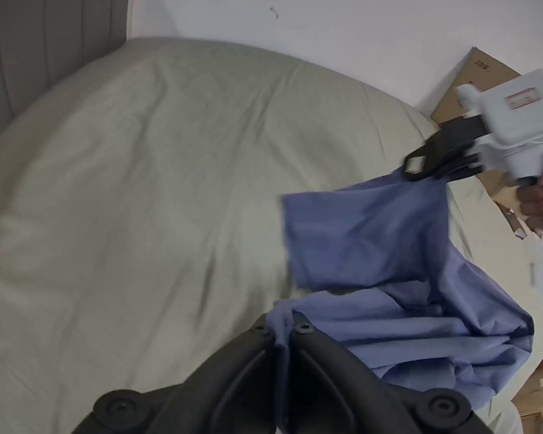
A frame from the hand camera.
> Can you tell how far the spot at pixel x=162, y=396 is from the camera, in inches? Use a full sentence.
From where the picture was taken, the spot at pixel x=162, y=396 is about 2 in away.
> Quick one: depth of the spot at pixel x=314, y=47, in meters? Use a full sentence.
The z-distance from the camera to the spot at pixel x=314, y=47 is 0.77 m.
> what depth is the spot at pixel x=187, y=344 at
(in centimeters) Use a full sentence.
Relative to the camera, the spot at pixel x=187, y=344 sits at a depth of 17 cm.
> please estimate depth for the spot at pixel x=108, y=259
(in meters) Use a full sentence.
Seen from the camera, the spot at pixel x=108, y=259 lies at a depth of 0.19 m.
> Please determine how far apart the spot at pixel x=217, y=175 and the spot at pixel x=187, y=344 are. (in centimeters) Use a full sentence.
The real-world distance between the spot at pixel x=217, y=175 and the spot at pixel x=187, y=344 is approximately 20 cm.
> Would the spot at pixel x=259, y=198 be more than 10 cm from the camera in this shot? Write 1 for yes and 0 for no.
1
